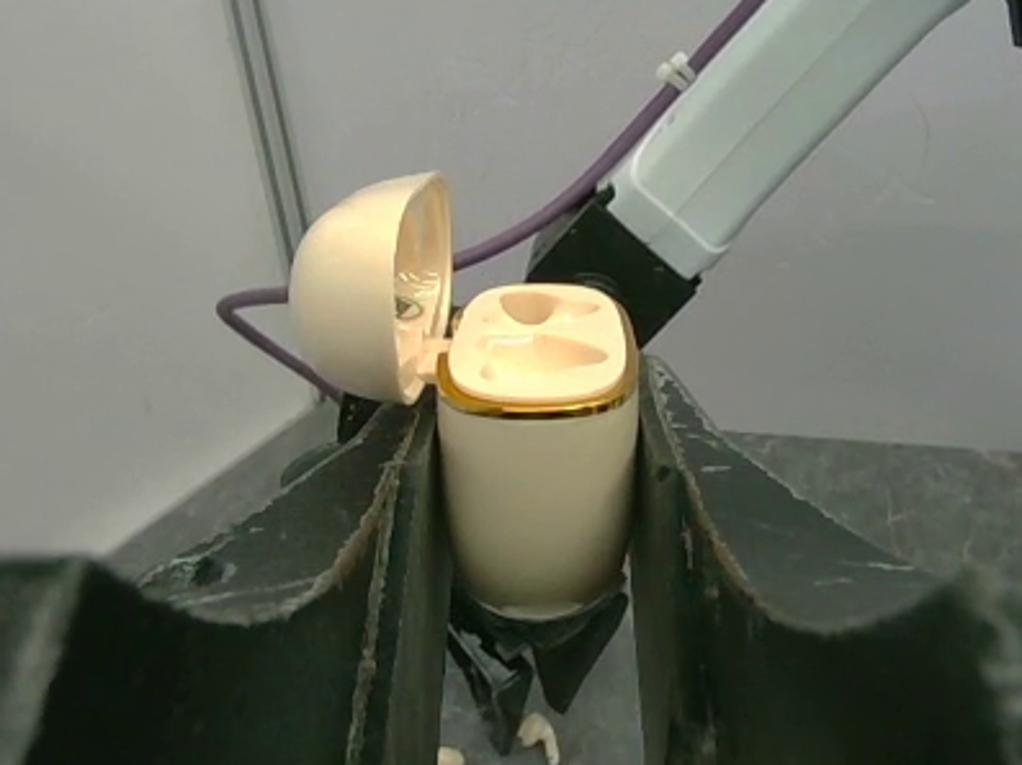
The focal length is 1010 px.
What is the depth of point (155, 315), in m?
0.89
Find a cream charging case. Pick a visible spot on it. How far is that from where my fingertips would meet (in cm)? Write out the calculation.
Where the fingertips would meet: at (547, 383), depth ≈ 14.9 cm
Cream charging case: at (534, 379), depth ≈ 11.0 cm
Forward = object depth - fingertip depth = 11.0 - 14.9 = -3.9 cm
Right of the fingertips ≈ -0.1 cm
Down from the fingertips ≈ -0.5 cm
Straight-line distance = √(forward² + right² + down²) = √((-3.9)² + (-0.1)² + (-0.5)²) = 3.9 cm
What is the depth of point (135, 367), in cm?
87.0
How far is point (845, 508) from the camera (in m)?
0.72
